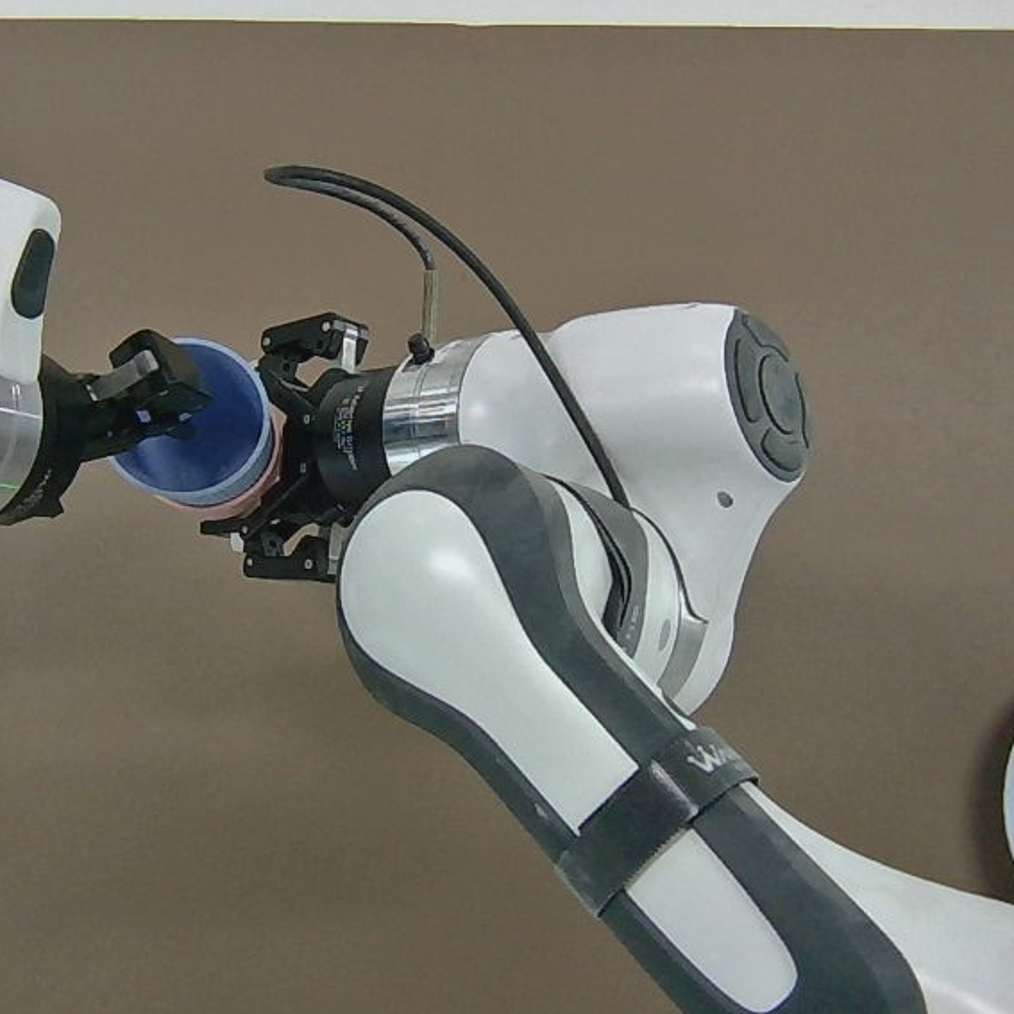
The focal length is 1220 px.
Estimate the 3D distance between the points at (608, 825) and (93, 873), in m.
0.564
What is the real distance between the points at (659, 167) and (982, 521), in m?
0.340
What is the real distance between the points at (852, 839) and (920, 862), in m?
0.048
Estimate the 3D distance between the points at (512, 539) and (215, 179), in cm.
57.6
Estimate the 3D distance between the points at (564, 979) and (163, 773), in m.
0.305
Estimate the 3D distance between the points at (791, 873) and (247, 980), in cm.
56.4
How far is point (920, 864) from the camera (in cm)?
83.7
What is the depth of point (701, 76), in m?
0.893
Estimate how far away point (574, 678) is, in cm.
38.8
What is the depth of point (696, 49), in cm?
89.5
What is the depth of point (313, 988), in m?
0.821
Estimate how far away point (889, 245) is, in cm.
88.4
